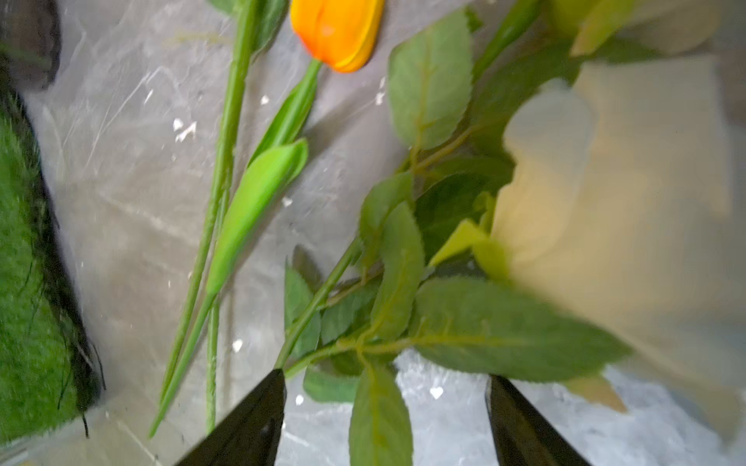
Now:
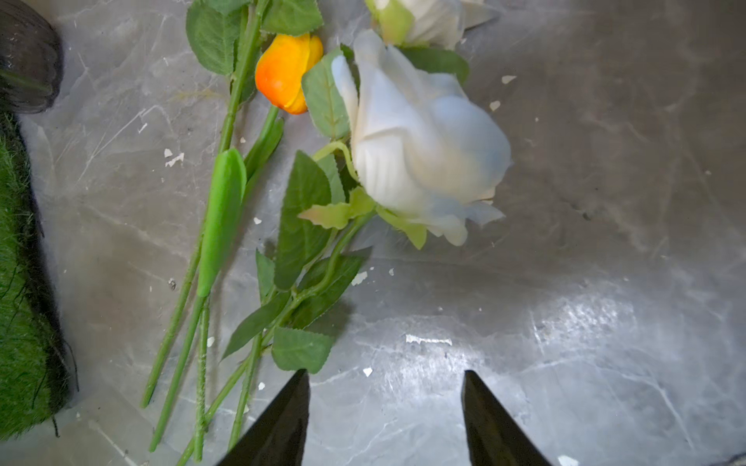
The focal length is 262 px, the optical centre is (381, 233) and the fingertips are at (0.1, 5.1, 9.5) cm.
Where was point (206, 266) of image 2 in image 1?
[229, 259]
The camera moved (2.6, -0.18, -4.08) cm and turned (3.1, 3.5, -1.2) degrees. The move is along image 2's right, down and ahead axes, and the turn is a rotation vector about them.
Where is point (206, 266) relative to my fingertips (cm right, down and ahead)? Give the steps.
Same point in image 1: (229, 259)
Lens distortion: small
Without the rotation = (229, 259) rotated by (-3.1, -3.5, 1.2) degrees = (205, 271)
Disparity in y = 271 − 266 = 5 px, too small to triangulate
Depth by eye ≈ 16.9 cm
Right of the camera = (x − centre x) × depth / focal length = (206 − 381) × 16.9 / 262 = -11.3 cm
Down from the camera = (y − centre y) × depth / focal length = (266 − 233) × 16.9 / 262 = 2.1 cm
From the fingertips = (right, down, depth) − fingertips = (-11.3, 2.1, 16.9) − (0.1, 5.1, 9.5) = (-11.4, -3.0, 7.4) cm
Would the fingertips close on that exact spot? no
